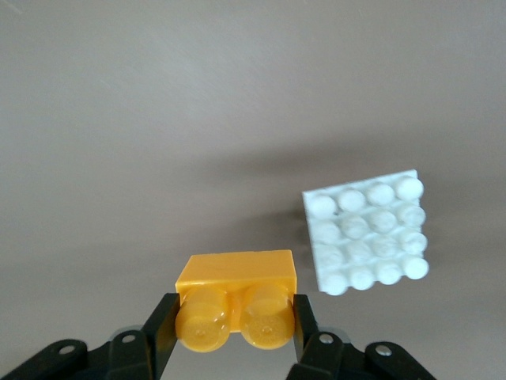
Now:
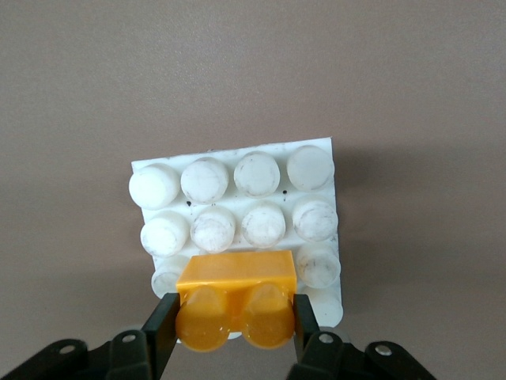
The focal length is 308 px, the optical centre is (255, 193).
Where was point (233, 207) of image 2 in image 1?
[364, 213]
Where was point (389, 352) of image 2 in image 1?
on the gripper
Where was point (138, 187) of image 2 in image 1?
[316, 206]
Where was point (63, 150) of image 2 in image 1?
[259, 188]
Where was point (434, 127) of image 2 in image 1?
[473, 157]
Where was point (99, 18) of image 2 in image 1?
[285, 113]
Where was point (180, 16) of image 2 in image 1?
[332, 109]
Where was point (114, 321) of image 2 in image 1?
hidden
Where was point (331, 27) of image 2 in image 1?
[415, 109]
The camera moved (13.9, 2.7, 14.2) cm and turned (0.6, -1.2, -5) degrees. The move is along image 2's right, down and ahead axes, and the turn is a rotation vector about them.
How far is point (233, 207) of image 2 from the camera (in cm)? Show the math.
Match in image 1: (364, 213)
Lens distortion: small
Without the rotation = (364, 213) rotated by (-0.6, 1.2, 5) degrees = (369, 226)
Shift in x = 369 - 233 = 136 px
Pixels from centre = 369 - 255 = 114 px
Depth = (focal length * move right - pixels from centre * move ahead) / shift = (308 * 13.9 - 114 * 14.2) / 136 = (4281.2 - 1618.8) / 136 = 2662.4 / 136 = 19.6 cm
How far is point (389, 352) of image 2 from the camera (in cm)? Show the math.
Match in image 1: it moves with the camera, so can't triangulate
Estimated depth ≈ 10.2 cm
